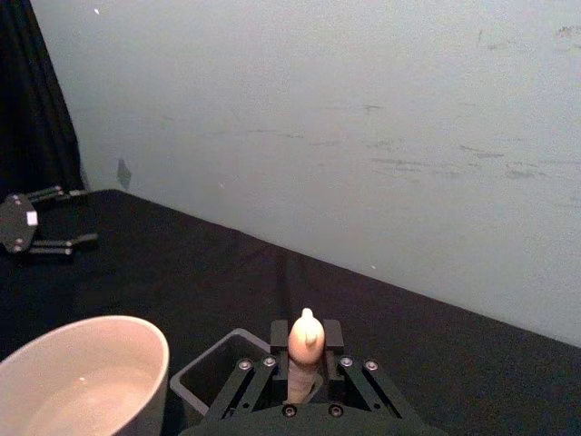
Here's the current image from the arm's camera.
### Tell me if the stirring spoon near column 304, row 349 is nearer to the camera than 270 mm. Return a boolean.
True

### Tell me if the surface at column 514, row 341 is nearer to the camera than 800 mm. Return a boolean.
True

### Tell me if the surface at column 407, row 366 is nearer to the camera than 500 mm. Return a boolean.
True

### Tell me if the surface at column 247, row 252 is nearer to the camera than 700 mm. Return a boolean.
True

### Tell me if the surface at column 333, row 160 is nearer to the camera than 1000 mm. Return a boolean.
True

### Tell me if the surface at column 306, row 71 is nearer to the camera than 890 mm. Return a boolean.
True

